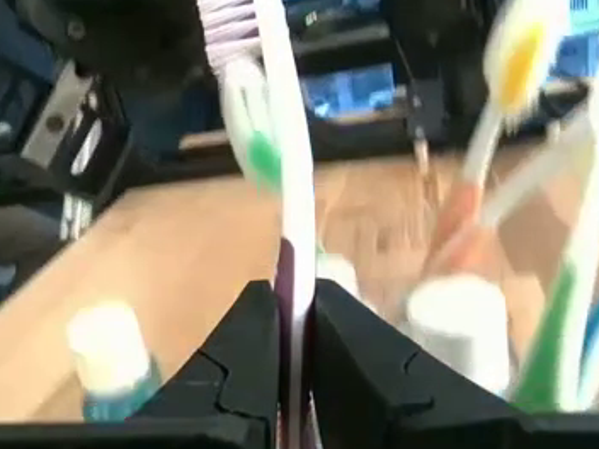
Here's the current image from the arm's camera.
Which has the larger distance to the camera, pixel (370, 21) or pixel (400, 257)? pixel (370, 21)
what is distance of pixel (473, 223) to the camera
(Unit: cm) 16.5
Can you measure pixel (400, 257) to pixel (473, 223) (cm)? 18.9
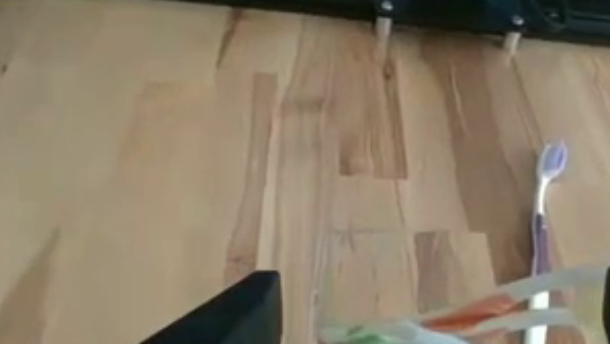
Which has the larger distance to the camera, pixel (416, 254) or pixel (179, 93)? pixel (179, 93)
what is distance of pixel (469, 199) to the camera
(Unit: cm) 40.3
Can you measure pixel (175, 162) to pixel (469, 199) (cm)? 18.0
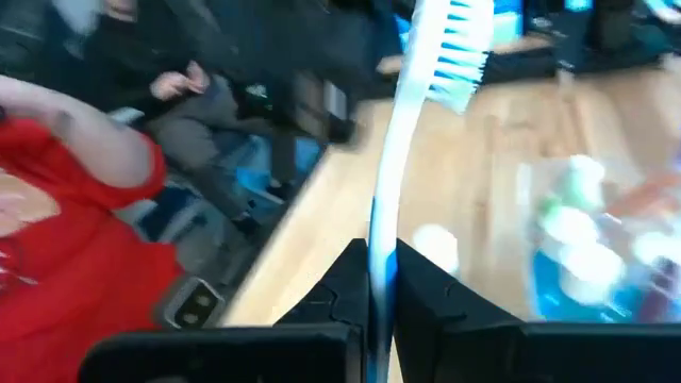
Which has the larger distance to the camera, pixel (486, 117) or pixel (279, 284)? pixel (486, 117)
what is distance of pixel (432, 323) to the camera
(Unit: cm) 6.2
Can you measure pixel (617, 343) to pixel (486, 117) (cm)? 44.9
